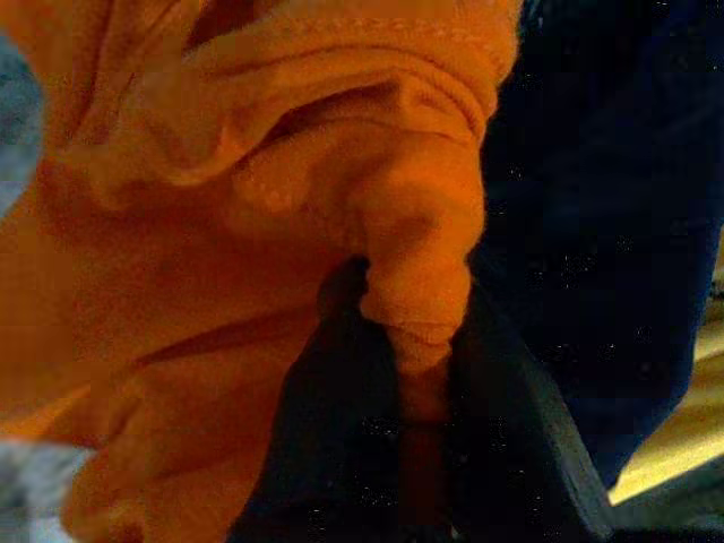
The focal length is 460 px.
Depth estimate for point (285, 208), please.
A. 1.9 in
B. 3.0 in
B
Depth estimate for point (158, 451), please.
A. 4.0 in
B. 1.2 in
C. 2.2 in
A
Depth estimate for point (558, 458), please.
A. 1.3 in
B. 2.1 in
B
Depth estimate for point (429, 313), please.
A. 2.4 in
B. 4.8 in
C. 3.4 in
A
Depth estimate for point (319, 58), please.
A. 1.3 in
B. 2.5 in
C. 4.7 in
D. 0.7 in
B
